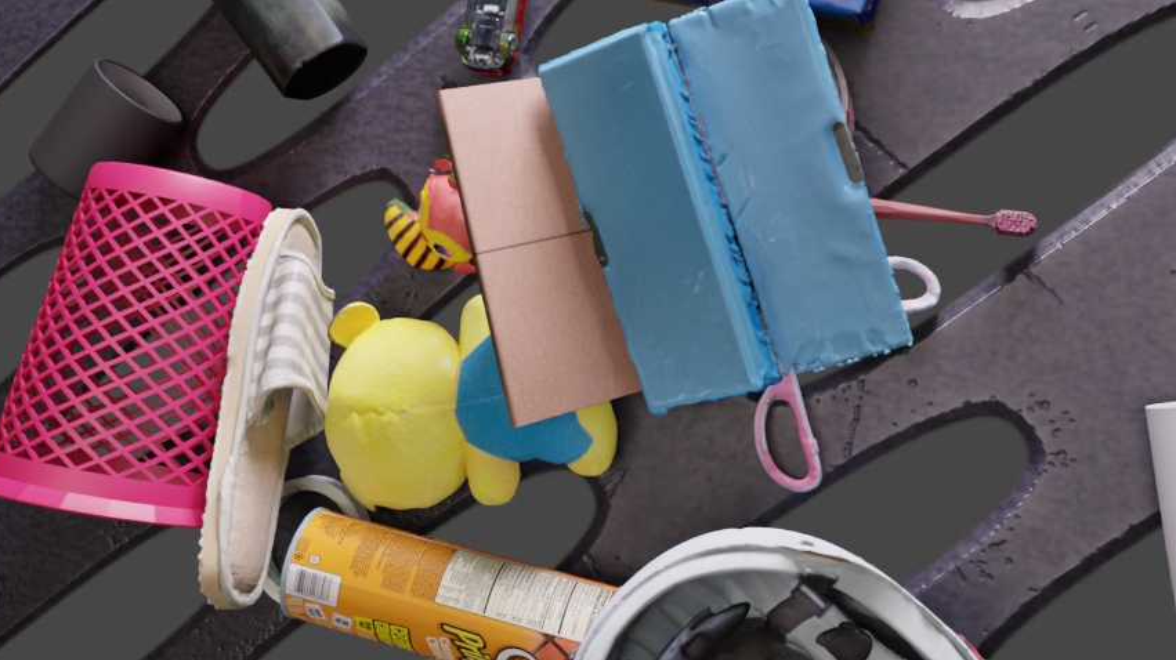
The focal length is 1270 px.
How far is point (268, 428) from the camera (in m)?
0.830
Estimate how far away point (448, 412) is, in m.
0.808
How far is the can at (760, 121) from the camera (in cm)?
81.1
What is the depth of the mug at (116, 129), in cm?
96.9
